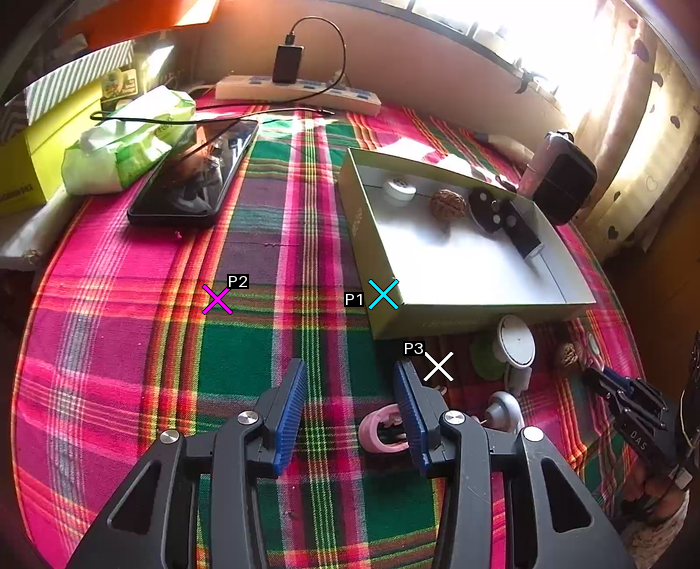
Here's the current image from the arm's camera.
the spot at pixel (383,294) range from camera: 13.1 centimetres
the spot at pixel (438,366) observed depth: 14.9 centimetres
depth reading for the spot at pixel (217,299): 13.5 centimetres
